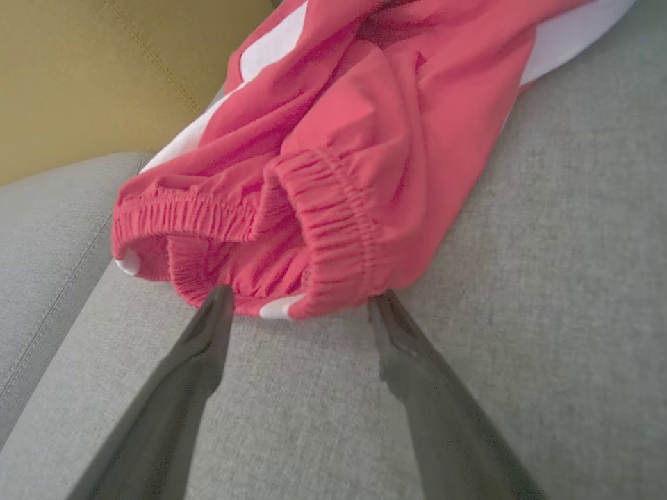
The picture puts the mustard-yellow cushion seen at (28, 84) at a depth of forty-six centimetres.
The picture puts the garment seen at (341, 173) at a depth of ten centimetres.
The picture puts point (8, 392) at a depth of twenty-nine centimetres.
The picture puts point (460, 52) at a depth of fourteen centimetres.
